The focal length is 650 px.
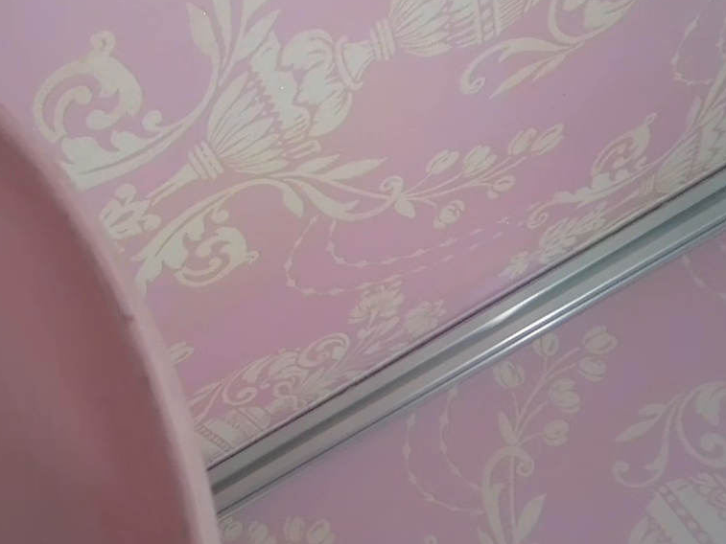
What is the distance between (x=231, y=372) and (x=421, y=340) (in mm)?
183

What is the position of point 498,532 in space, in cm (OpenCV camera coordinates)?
(9.7, 18.8, 55.2)

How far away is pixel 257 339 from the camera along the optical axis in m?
0.46

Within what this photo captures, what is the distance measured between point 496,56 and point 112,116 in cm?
21.2

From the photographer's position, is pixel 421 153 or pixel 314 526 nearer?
pixel 421 153

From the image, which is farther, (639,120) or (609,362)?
(609,362)

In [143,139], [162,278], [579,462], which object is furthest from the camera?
[579,462]

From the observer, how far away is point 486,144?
0.43 m

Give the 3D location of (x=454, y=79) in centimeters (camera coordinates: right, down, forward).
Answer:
(4.6, -9.9, 36.8)

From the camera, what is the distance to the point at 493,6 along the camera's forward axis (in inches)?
13.54

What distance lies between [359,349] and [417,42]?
273mm

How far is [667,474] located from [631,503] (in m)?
0.03

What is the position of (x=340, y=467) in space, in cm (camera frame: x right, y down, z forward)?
(-2.5, 16.1, 59.0)

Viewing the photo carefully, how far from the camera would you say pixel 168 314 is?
38.8 centimetres

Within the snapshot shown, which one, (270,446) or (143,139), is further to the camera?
(270,446)

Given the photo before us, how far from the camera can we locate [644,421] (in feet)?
1.87

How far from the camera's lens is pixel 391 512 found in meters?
0.57

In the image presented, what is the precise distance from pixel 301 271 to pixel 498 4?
18.5cm

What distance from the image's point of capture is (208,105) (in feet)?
0.96

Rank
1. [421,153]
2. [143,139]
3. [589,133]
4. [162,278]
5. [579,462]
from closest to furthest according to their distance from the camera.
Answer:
[143,139] → [162,278] → [421,153] → [589,133] → [579,462]

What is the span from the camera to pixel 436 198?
1.460 ft

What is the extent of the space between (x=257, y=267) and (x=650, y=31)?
0.27m

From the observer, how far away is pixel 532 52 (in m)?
0.39
